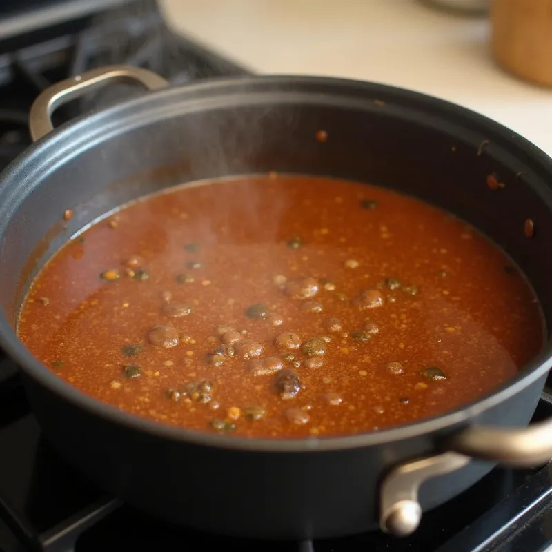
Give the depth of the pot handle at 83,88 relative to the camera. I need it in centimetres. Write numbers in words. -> Seventy-six centimetres.
